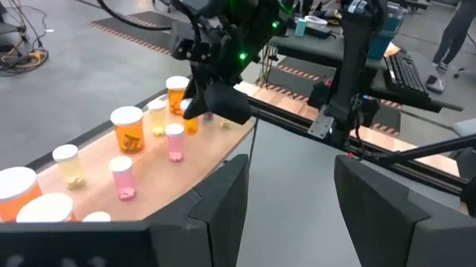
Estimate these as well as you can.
Question: Quick sanity check: is the small pink bottle located at (121, 163) closer than 700 mm to the end effector tips?
Answer: yes

Question: Depth reading at the white cap located at (17, 178)?
Answer: ~297 mm

Question: Which way should you move, and how far in each direction, so you point directly at the white cap located at (17, 178)?
Answer: left 288 mm, down 108 mm

